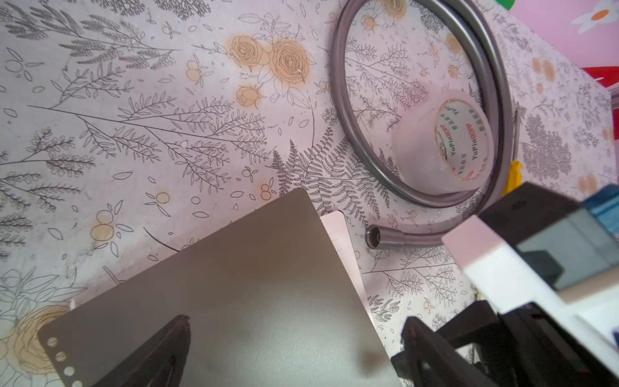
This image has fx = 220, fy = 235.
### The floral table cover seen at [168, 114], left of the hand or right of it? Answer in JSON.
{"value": "left"}

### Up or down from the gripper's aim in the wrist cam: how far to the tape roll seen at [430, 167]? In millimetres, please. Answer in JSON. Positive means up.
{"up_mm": 18}

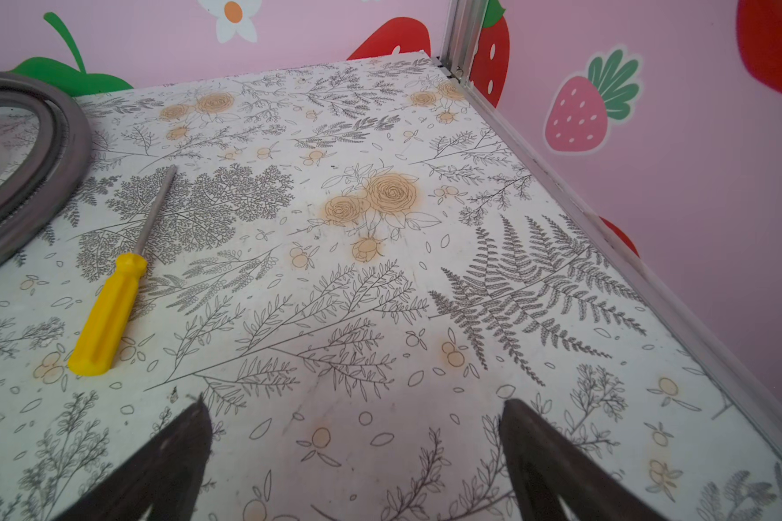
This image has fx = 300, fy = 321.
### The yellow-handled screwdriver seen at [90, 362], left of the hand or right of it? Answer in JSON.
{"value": "left"}

